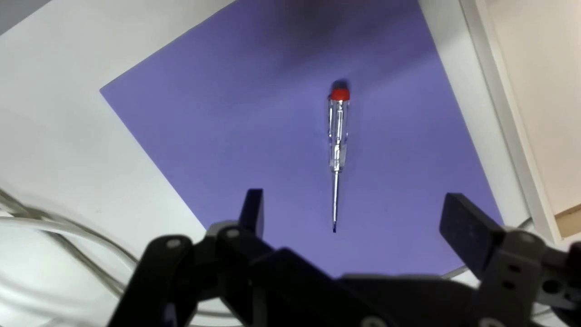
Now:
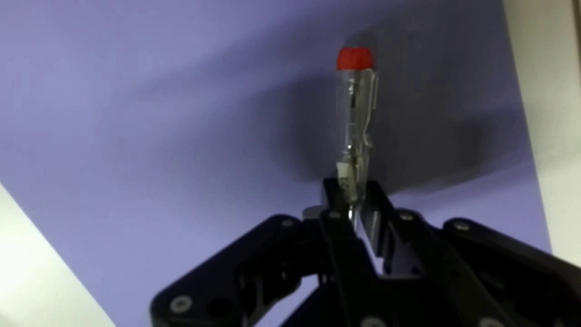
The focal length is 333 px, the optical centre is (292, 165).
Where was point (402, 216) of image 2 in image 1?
on the gripper
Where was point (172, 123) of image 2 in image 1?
[268, 138]
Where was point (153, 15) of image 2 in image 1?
[258, 81]
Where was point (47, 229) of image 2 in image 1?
[194, 210]
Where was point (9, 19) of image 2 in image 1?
[179, 92]
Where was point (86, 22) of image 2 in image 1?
[221, 89]
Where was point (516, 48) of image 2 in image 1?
[454, 77]
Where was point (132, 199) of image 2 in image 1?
[245, 185]
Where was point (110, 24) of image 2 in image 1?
[234, 88]
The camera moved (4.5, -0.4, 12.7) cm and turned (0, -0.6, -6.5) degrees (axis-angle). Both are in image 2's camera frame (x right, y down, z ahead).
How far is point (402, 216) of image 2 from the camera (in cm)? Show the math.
In image 1: it moves with the camera, so can't triangulate
Depth by eye ≈ 12.7 cm
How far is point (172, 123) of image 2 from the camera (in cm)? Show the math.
In image 1: (268, 138)
Lens distortion: small
Without the rotation = (268, 138) rotated by (0, 0.6, 6.5) degrees = (275, 136)
Shift in x = 275 - 172 = 103 px
Pixels from centre = 275 - 292 = -17 px
Depth = (focal length * move right - pixels from centre * move ahead) / shift = (333 * 4.5 - (-17) * 12.7) / 103 = (1498.5 - (-215.9)) / 103 = 1714.4 / 103 = 16.6 cm
